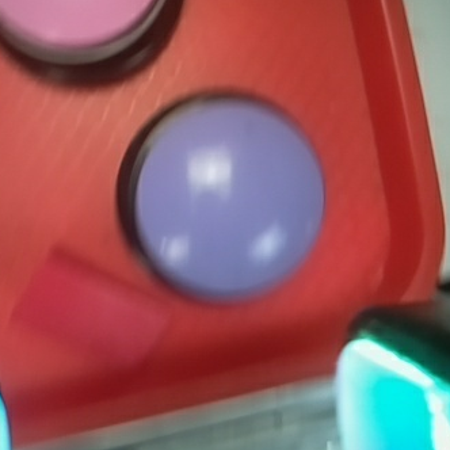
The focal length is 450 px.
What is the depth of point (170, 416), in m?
0.19
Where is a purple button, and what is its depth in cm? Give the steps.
Position in the image: (225, 199)
Opposite edges: (179, 291), (271, 106)
Apparent span = sqrt((271 - 179)**2 + (291 - 106)**2) = 207 px
Real span ~ 7.7 cm
Depth = focal length * real span / apparent span = 450 * 7.7 / 207 = 16.7 cm
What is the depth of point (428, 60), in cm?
20.4
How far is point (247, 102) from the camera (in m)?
0.17
